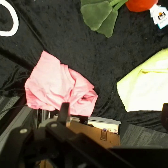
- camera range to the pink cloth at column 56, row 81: 54.0 cm
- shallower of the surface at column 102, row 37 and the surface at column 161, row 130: the surface at column 102, row 37
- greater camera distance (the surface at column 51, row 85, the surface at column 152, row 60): the surface at column 51, row 85
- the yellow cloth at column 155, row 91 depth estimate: 50.4 cm
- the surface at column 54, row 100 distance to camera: 55.3 cm
